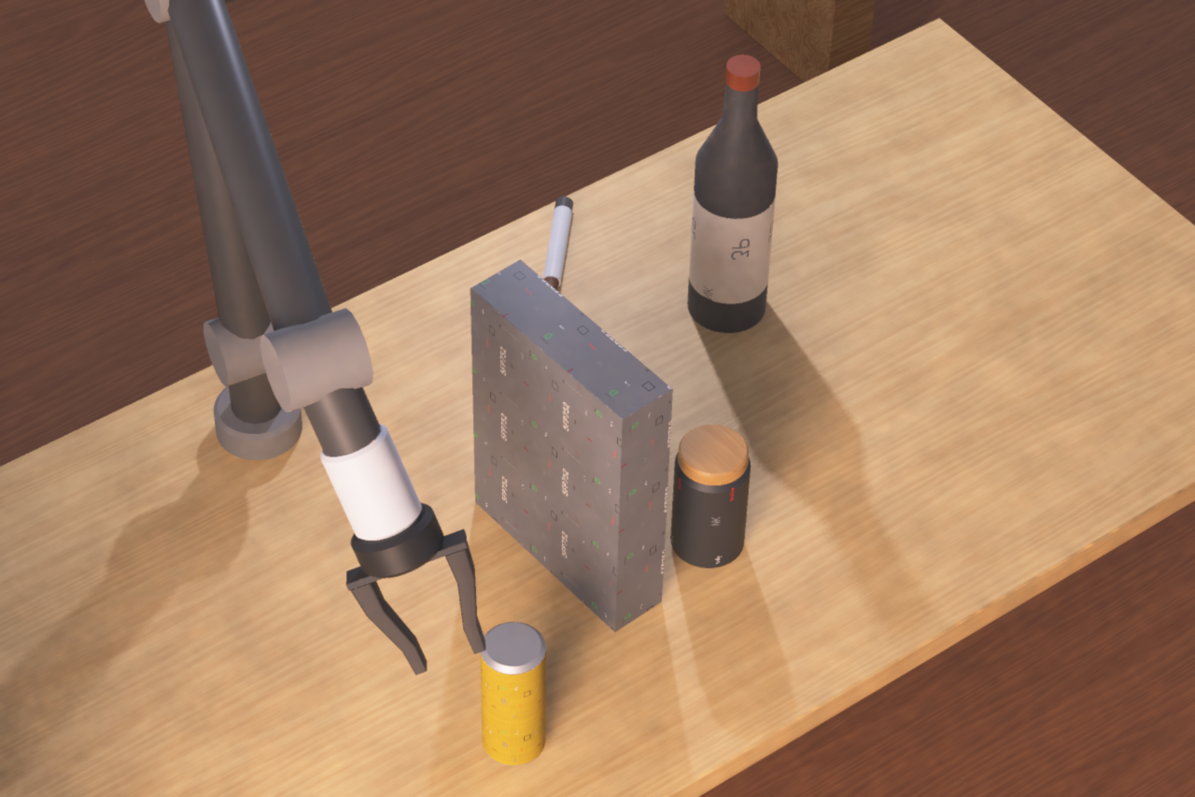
Prompt: How far off is the box near (569, 443) from whoever took this picture in feet? Just the number.
Response: 7.7

Prompt: Could you estimate how far the jar near (710, 496) is from the camera in feet? Just the number.
Response: 8.0

Prompt: Which sits closer to the camera, the can near (513, 693) or the marker near (557, 241), in this frame?
Response: can

